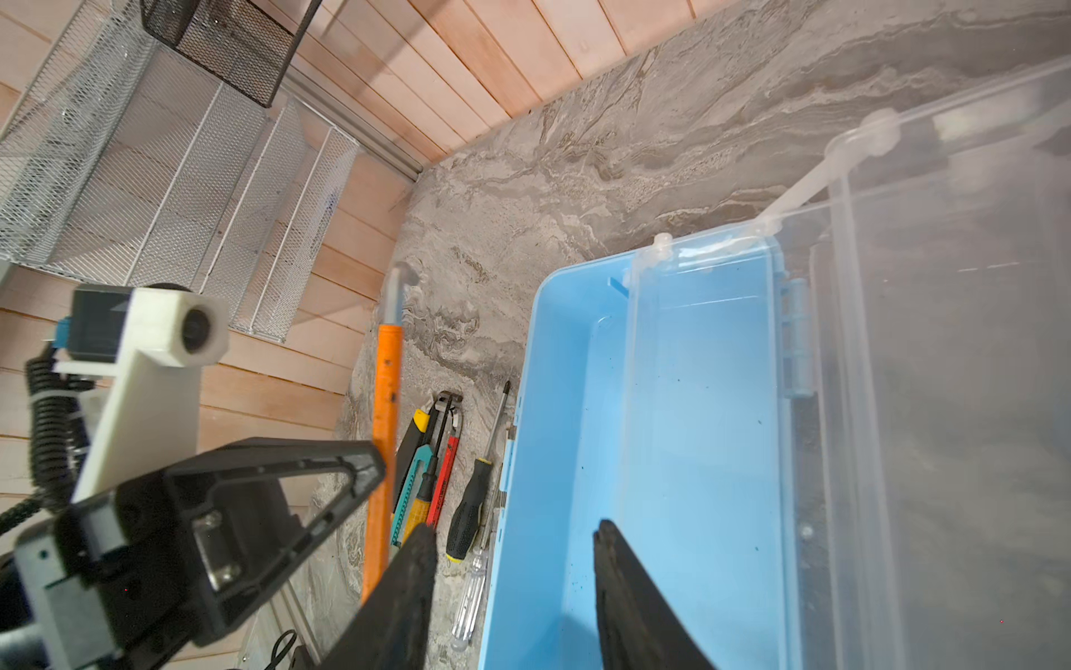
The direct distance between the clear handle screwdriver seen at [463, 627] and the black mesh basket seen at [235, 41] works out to 684 millimetres.
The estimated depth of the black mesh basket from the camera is 482 millimetres.
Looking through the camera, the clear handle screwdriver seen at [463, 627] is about 320 millimetres away.
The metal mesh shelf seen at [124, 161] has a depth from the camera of 509 millimetres.
